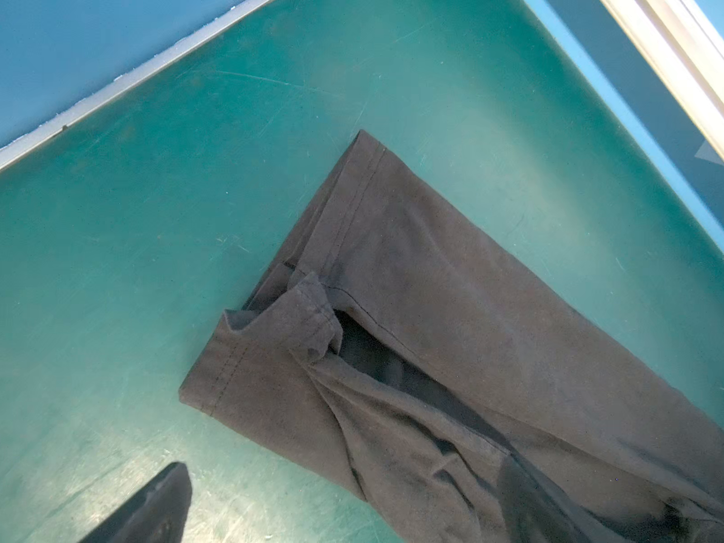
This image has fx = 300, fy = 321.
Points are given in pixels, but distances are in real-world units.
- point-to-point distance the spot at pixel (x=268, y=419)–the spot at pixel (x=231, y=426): 2 cm
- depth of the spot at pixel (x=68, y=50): 18 cm
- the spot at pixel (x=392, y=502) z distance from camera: 20 cm
